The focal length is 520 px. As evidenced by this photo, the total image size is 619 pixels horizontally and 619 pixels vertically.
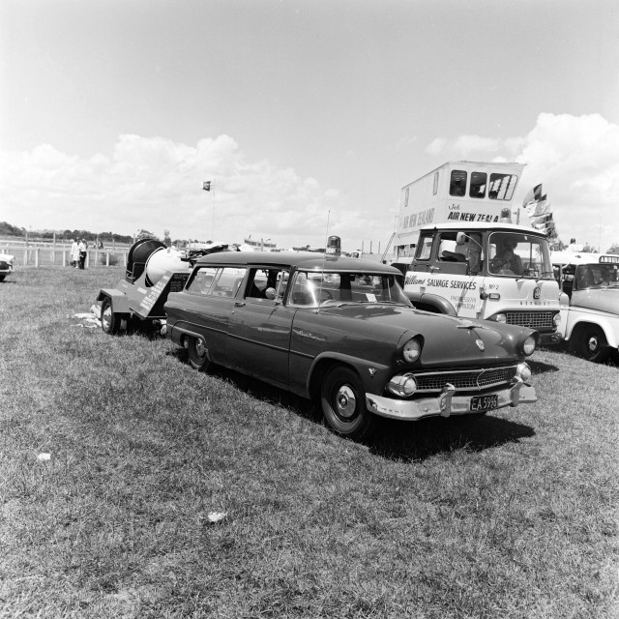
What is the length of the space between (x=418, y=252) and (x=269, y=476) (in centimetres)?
596

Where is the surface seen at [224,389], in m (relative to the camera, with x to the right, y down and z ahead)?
(-0.97, 0.91, 5.92)

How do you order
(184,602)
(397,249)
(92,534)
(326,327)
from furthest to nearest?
(397,249)
(326,327)
(92,534)
(184,602)

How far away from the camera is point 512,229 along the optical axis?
7777 mm

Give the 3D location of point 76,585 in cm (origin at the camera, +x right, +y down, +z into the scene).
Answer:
(-113, 134, 251)

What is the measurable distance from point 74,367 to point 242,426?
9.64 ft

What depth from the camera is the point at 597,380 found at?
24.3 feet

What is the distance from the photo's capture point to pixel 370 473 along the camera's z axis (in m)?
3.86

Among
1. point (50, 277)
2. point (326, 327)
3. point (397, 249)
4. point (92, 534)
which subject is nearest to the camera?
point (92, 534)

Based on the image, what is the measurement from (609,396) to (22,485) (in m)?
6.51

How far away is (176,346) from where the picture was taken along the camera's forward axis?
8102mm

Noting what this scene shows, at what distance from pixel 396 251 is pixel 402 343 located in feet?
38.8

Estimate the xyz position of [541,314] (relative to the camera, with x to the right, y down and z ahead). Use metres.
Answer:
(3.43, 0.08, 7.67)

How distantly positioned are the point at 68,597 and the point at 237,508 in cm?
108

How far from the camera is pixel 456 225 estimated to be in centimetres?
820

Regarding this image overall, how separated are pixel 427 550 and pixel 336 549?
1.72 ft

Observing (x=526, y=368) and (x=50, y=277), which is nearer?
(x=526, y=368)

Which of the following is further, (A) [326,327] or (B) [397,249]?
(B) [397,249]

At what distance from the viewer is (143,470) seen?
3.77 m

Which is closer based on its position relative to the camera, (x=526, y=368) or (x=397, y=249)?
(x=526, y=368)

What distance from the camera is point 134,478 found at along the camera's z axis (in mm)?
3641

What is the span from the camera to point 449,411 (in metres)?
4.17

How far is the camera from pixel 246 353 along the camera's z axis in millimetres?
5711
